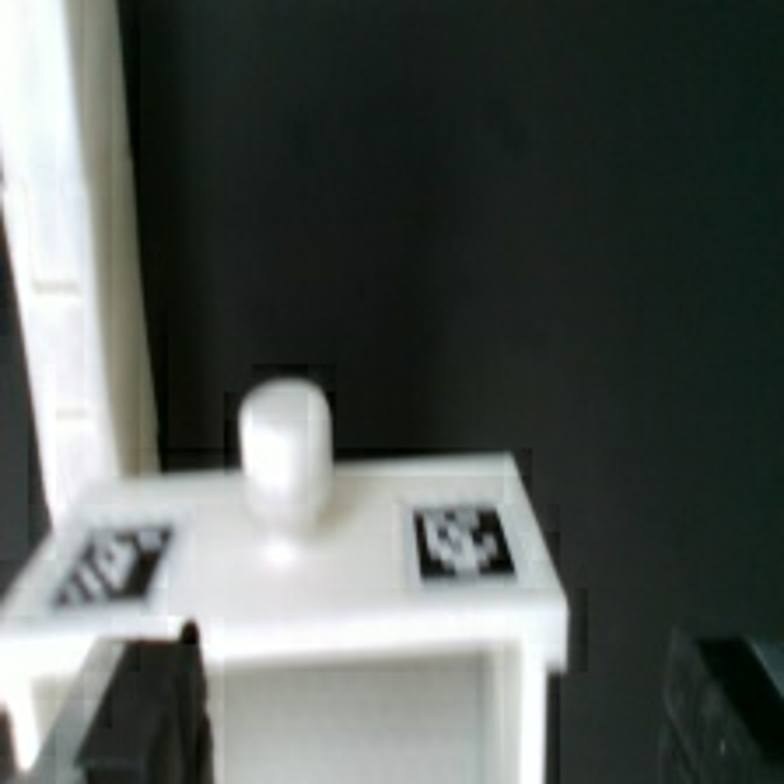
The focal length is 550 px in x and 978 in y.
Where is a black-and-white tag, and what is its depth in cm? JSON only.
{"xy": [463, 544], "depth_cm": 11.9}
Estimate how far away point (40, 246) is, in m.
0.14
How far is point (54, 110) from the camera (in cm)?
13.7
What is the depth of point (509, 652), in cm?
12.0
